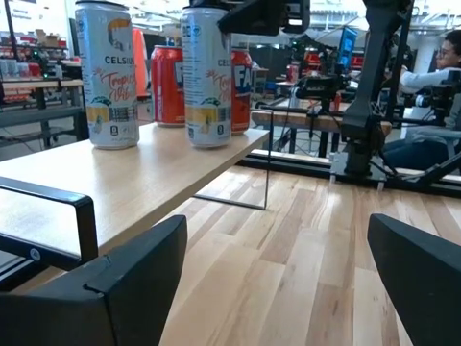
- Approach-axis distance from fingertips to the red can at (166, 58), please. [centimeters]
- ~39.4 cm
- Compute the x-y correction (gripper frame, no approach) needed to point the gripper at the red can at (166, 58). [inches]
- left by 5.5 in; up by 2.4 in
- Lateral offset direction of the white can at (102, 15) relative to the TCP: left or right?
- left
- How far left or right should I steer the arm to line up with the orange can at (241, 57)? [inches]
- left by 1.1 in
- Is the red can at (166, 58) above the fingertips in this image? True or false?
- true
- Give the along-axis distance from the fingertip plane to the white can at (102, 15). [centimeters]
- ~25.4 cm
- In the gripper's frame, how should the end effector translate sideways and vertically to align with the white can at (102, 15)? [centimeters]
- left by 16.5 cm; up by 10.1 cm
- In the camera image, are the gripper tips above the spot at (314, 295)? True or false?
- true
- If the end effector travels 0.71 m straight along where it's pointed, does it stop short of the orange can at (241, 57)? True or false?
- false
